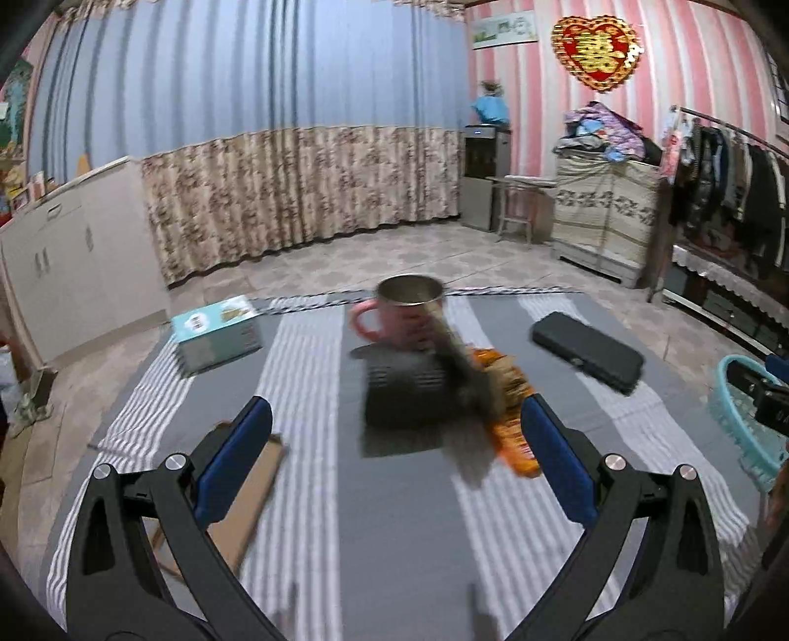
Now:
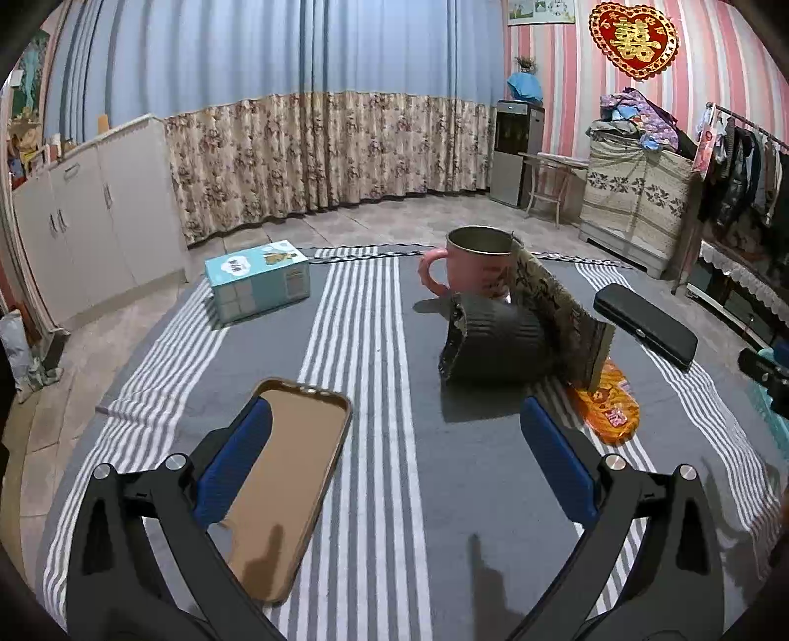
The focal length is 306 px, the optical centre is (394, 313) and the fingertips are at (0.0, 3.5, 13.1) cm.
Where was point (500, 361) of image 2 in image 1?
[403, 405]
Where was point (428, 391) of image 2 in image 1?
[352, 431]
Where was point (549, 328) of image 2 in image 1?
[455, 374]
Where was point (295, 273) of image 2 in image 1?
[247, 327]
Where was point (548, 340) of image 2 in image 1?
[453, 385]
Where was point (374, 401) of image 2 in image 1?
[305, 440]
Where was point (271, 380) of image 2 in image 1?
[224, 423]
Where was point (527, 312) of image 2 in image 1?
[435, 360]
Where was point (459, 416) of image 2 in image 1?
[377, 452]
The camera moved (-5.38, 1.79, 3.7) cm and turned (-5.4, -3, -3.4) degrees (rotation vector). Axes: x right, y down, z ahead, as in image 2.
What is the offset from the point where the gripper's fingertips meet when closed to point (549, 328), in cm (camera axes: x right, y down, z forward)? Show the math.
In image 1: (455, 374)
Lens distortion: too large to triangulate
Depth ~ 19.8 cm
Right of the camera ~ 11.1 cm
Down from the camera ~ 1.1 cm
From the fingertips = (right, down, depth) - fingertips = (11.1, 1.1, 19.8) - (0.0, 3.5, 13.1) = (11.1, -2.4, 6.7) cm
Would the fingertips close on that exact spot? no
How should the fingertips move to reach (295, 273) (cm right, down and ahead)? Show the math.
In image 1: (247, 327)
Lens distortion: too large to triangulate
Depth ~ 30.6 cm
Right of the camera ~ -10.3 cm
Down from the camera ~ -4.2 cm
From the fingertips = (right, down, depth) - fingertips = (-10.3, -4.2, 30.6) - (0.0, 3.5, 13.1) = (-10.3, -7.7, 17.5) cm
Would the fingertips close on that exact spot? no
